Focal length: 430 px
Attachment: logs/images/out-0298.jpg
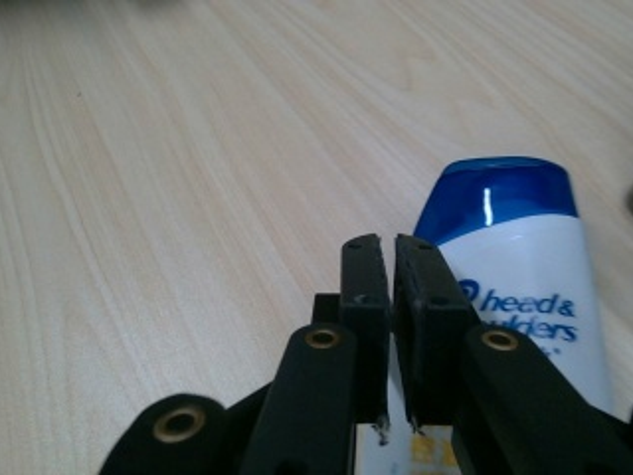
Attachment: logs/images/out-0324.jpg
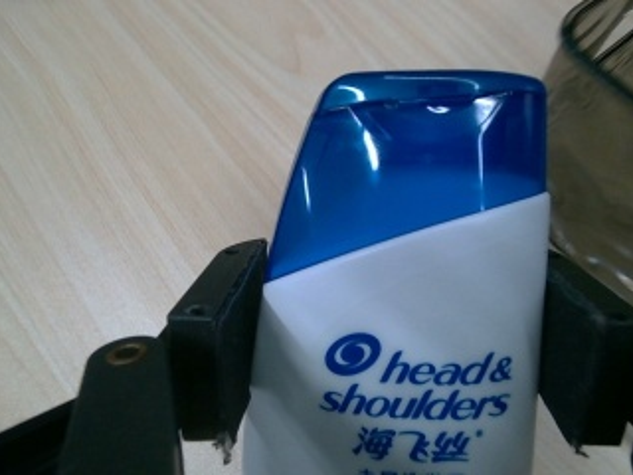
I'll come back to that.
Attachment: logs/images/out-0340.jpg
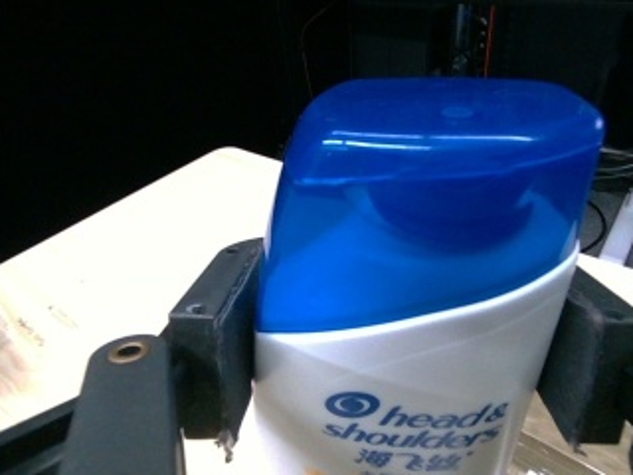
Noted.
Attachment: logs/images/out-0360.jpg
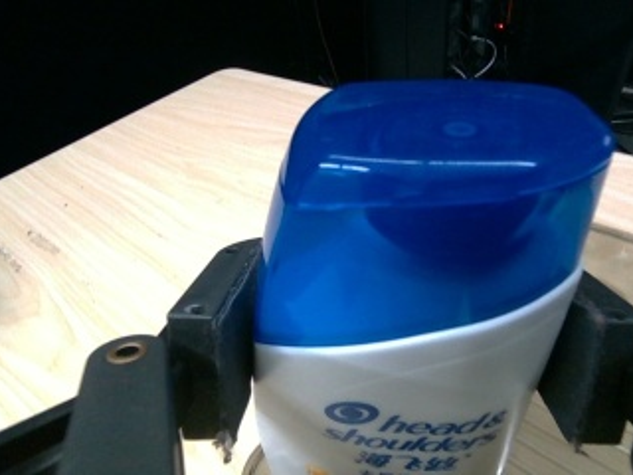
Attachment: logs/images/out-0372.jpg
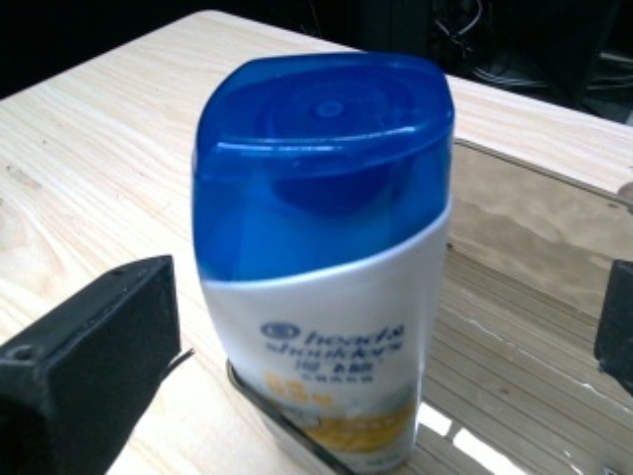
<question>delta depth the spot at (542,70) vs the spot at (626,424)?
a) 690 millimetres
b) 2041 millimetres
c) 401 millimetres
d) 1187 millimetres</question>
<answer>d)</answer>
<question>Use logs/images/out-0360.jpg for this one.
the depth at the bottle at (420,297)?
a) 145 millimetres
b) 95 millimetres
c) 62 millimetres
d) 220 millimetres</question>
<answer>c)</answer>
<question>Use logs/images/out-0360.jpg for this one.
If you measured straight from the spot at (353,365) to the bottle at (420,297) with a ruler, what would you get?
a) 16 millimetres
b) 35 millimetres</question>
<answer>a)</answer>
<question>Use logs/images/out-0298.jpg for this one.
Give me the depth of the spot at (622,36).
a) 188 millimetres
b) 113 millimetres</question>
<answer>a)</answer>
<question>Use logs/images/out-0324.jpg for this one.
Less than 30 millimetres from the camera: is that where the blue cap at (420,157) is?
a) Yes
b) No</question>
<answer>b)</answer>
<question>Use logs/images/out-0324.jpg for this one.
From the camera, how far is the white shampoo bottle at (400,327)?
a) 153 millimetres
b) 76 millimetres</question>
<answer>b)</answer>
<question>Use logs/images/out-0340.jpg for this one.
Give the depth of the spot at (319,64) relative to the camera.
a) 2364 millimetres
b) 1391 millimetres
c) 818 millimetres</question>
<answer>b)</answer>
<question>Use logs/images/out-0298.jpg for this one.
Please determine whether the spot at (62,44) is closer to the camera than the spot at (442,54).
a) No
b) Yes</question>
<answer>a)</answer>
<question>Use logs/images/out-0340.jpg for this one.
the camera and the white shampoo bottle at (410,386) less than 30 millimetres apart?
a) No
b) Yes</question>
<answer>a)</answer>
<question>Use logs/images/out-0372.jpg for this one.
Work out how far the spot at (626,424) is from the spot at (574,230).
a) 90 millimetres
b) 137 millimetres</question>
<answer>a)</answer>
